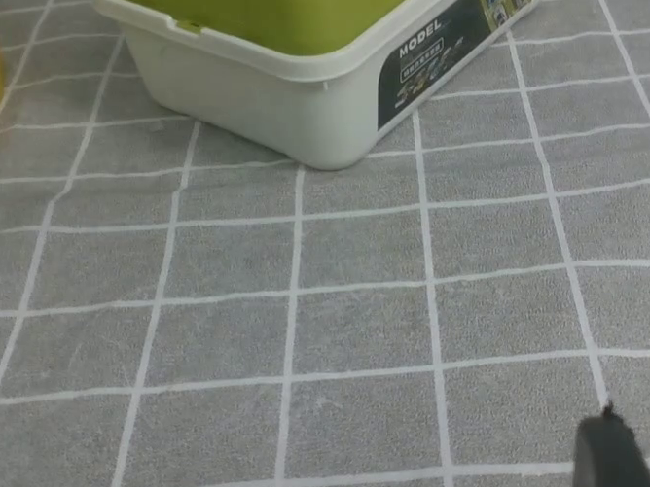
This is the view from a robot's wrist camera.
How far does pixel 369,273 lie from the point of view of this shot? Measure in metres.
0.329 m

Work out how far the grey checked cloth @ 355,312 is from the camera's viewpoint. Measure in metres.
0.315 m

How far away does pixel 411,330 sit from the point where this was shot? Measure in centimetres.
30.4 cm

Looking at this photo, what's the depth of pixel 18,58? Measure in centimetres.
50.2 cm

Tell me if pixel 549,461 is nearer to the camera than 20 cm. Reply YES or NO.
NO

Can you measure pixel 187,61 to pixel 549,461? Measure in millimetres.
228 mm

